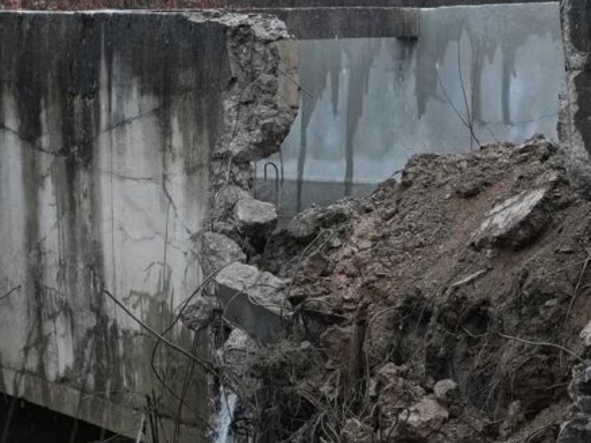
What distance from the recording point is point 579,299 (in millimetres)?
6127

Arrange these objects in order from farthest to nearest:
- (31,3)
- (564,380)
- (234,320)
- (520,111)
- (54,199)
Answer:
(31,3) > (520,111) > (54,199) > (234,320) > (564,380)

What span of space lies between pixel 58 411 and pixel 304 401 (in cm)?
307

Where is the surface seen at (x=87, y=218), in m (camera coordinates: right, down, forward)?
(-1.35, -0.02, 9.04)

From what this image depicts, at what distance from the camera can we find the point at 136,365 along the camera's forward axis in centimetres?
875

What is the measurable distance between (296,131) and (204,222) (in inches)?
225

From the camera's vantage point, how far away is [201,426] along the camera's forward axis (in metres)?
8.21

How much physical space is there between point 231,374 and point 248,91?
1683 millimetres

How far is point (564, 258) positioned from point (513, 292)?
0.95 ft

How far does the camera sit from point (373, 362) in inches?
272

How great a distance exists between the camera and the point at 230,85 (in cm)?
801

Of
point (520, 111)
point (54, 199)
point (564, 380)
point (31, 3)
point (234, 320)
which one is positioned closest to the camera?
point (564, 380)

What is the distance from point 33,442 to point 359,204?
12.9 ft

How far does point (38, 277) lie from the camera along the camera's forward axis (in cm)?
951

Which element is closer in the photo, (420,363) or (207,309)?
(420,363)

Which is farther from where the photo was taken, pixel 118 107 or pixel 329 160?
pixel 329 160

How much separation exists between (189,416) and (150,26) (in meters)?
2.36

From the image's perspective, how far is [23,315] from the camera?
31.6 feet

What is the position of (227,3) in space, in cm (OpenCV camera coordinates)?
(-80, -255, 1635)

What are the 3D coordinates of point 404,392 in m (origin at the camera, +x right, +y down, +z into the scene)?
(0.51, 0.81, 6.51)

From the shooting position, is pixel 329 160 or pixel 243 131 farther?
pixel 329 160

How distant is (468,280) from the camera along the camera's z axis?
6.78 metres

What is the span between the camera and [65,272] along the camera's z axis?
9.27 meters
